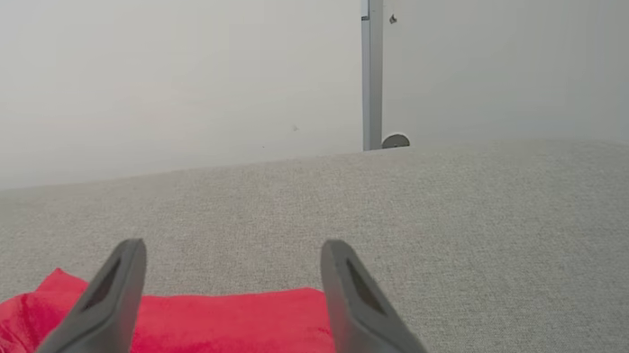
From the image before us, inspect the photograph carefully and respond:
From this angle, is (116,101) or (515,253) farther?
(116,101)

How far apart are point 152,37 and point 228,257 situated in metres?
0.398

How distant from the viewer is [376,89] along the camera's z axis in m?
0.700

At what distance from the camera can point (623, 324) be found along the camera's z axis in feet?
0.944

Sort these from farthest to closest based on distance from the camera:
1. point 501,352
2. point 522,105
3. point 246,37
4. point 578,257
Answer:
point 522,105 > point 246,37 > point 578,257 > point 501,352

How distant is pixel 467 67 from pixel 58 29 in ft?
1.962

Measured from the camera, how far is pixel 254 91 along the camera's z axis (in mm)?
652

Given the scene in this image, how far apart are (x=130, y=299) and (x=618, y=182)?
1.445 ft

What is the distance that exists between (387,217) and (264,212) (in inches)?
4.02

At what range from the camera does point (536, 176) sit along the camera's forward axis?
433 millimetres

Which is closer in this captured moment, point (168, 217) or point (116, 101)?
point (168, 217)

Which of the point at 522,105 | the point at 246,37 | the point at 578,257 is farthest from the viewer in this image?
the point at 522,105

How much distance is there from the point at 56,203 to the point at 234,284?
25.4 centimetres

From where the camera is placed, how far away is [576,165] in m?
0.449

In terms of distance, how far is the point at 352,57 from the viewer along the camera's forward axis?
636mm

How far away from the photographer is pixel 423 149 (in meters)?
0.491

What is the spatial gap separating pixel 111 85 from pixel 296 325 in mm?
529

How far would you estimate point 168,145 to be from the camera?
27.00 inches

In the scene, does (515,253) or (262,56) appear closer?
(515,253)

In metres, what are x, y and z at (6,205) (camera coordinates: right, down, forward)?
(-0.342, 0.033, 0.447)

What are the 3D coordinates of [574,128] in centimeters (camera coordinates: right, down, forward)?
(39.5, -7.5, 77.1)

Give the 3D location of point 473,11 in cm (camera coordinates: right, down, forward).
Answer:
(21.6, -22.9, 66.7)

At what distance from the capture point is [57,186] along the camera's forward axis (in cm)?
48.1
